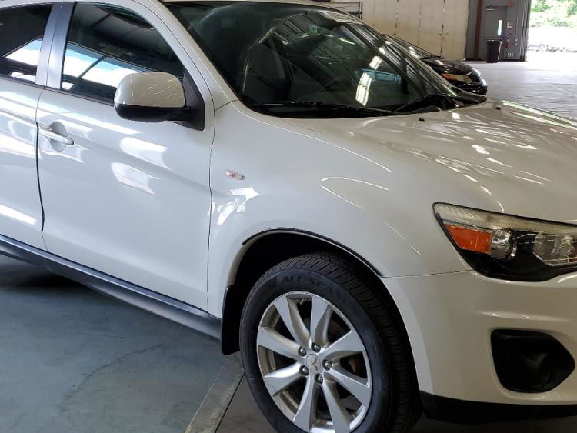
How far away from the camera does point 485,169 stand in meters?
2.25

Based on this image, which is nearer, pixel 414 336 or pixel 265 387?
pixel 414 336

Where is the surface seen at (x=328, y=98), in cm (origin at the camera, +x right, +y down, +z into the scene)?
(16, -46, 288)

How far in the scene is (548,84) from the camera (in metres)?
19.4

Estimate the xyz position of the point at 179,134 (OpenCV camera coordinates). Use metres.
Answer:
(-0.40, -0.30, 2.68)

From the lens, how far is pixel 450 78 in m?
10.3

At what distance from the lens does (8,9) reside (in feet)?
12.0

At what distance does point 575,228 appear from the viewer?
83.1 inches

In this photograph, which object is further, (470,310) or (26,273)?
(26,273)

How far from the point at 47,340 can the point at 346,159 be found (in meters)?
1.88

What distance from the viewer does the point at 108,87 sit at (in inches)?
118

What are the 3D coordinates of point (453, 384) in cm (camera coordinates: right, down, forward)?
(48, 49, 212)

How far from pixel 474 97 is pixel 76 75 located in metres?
1.83

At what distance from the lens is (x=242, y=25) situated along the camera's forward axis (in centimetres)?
305

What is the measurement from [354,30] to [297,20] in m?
0.39

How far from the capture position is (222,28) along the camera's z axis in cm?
297

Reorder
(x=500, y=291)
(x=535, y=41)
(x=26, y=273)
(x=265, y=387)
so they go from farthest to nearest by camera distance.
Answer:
(x=535, y=41) > (x=26, y=273) > (x=265, y=387) > (x=500, y=291)

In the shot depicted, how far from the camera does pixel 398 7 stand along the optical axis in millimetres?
33029

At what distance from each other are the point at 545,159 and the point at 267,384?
3.97 feet

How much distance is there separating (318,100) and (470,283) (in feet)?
3.54

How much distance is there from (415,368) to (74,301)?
7.45 feet

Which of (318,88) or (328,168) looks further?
(318,88)

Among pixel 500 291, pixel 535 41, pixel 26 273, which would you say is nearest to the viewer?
pixel 500 291
